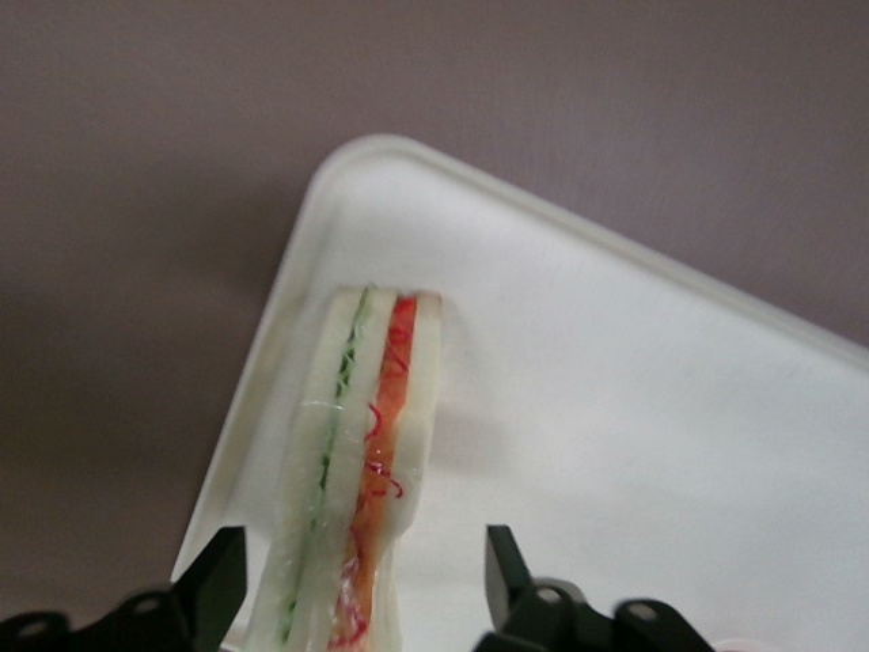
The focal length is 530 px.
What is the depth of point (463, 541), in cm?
26.1
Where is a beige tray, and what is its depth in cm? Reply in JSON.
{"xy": [640, 406], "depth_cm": 24.5}
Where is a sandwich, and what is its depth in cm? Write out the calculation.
Pixel: (355, 461)
Endpoints: (283, 464), (421, 485)
Span in the image = √((421 - 283)² + (485 - 464)²) = 140 px
Real span ≈ 5.0 cm
Depth = focal length · real span / span in the image = 530 · 5.0 / 140 = 18.9 cm
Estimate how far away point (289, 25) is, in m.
0.210
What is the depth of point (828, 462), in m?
0.252
